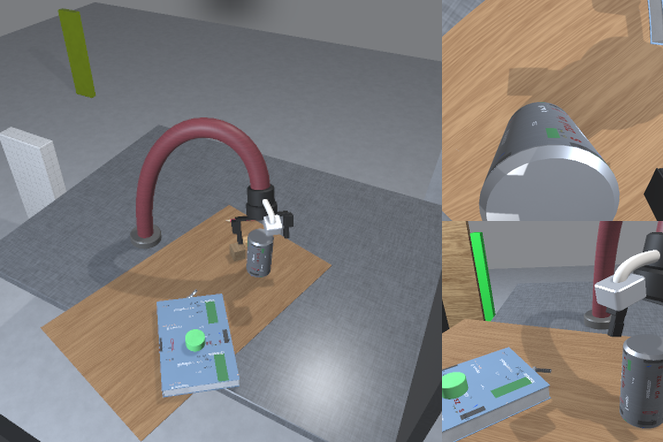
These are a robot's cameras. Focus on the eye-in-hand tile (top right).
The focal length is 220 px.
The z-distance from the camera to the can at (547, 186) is 84 mm.
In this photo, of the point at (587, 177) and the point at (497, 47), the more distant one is the point at (497, 47).
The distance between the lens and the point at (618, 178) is 226 mm.
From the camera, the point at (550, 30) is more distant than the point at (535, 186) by 105 mm.
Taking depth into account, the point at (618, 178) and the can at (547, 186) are 167 mm apart.
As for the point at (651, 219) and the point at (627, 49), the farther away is the point at (651, 219).
